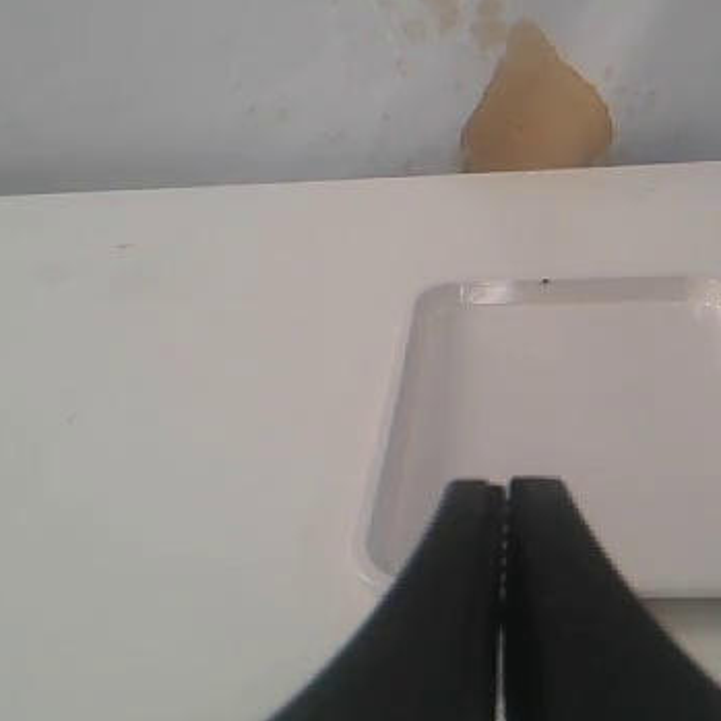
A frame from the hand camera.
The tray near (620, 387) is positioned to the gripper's right.
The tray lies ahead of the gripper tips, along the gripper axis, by 0.327 metres.
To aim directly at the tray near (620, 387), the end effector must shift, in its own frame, down.
